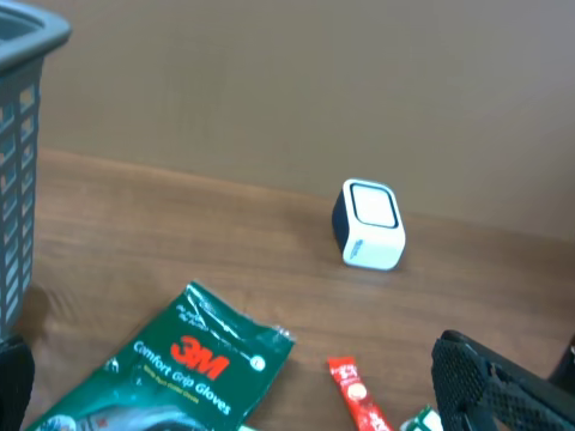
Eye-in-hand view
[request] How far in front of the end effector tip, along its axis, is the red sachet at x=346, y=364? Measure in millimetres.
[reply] About 238 millimetres along the axis.
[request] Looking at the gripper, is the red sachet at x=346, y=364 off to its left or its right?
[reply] Right, that's it.
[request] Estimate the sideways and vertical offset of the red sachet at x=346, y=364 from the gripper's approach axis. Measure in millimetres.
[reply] The gripper should go 122 millimetres right and 259 millimetres down.
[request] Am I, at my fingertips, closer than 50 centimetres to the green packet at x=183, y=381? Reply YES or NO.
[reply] YES
